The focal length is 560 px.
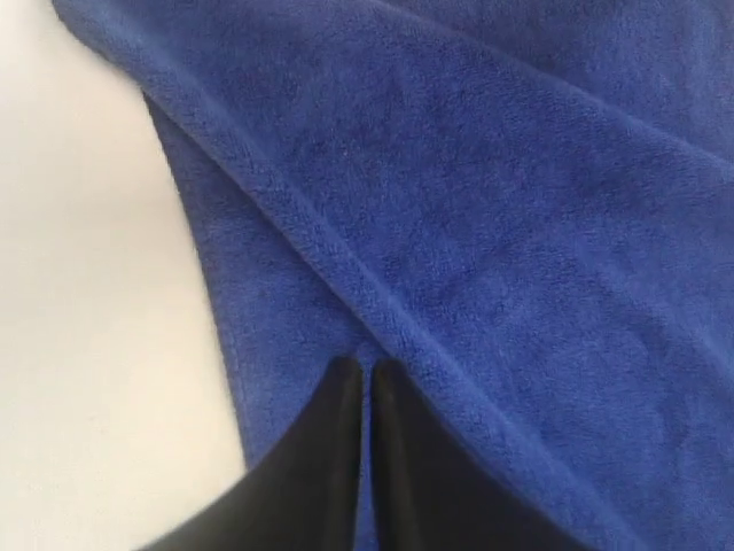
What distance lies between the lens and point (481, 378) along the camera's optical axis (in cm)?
20.3

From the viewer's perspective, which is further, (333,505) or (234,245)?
(234,245)

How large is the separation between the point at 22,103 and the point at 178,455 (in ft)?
0.42

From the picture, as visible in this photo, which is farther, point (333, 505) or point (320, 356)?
point (320, 356)

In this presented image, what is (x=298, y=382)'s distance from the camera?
194 millimetres

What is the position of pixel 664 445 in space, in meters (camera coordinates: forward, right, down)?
(0.205, 0.107, 0.069)

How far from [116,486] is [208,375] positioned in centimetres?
4.5

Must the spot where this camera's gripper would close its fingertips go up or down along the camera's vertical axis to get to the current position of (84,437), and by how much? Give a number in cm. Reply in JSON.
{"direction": "down", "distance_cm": 2.9}

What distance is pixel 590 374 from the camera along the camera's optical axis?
0.681ft

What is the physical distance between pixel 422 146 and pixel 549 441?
0.12 m

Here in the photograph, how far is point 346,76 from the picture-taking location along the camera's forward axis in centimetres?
21.4

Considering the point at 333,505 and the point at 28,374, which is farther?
the point at 28,374

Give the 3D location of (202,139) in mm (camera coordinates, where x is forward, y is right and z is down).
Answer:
(197, -57, -39)

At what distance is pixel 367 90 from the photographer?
0.701 ft

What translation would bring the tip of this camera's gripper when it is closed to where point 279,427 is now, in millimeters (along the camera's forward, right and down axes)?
(70, -28, 27)

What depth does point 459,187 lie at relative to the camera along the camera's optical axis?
0.22 meters

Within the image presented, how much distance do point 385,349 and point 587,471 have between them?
0.273ft

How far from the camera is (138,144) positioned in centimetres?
19.8

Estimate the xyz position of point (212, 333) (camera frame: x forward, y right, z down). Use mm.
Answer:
(193, -52, 28)

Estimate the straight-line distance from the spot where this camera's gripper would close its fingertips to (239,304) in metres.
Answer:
0.09

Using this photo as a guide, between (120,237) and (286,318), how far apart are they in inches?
2.46

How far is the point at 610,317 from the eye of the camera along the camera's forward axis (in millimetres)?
212

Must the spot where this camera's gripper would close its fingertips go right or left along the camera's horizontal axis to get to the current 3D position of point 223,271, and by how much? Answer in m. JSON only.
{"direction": "left", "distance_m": 0.049}

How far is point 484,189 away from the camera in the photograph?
0.22 m

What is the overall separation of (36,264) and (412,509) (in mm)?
170
